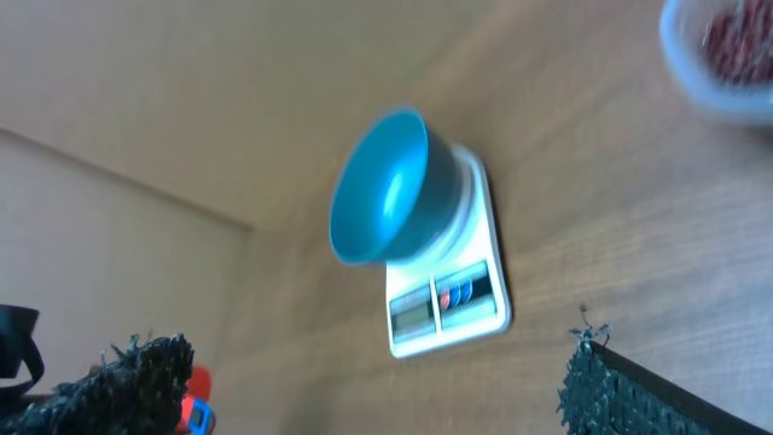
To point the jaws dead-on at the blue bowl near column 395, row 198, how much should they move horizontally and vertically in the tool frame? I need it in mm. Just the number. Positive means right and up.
(12, -107)
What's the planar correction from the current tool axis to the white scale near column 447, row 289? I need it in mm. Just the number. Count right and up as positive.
(61, -152)
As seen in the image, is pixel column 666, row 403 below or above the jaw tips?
below
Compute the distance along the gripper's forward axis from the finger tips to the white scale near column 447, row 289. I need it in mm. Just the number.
245
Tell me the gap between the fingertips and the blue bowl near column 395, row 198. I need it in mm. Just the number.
384
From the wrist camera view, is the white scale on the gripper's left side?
nope
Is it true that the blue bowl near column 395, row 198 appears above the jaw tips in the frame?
yep
